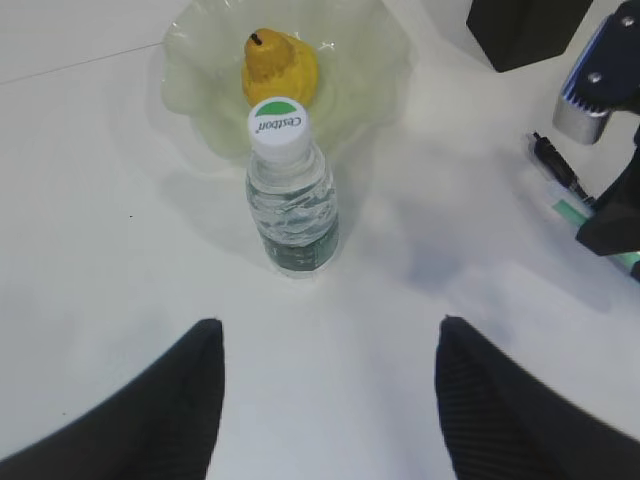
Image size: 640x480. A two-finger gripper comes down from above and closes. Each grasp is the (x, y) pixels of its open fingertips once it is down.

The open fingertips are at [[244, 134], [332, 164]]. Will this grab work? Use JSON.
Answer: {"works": true}

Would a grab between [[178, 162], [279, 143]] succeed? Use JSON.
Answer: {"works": false, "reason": "finger_hits_object"}

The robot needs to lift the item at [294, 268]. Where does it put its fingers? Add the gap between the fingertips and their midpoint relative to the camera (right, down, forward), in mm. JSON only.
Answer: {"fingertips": [[234, 175], [336, 156]], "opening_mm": 57, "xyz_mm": [-20, -32, 272]}

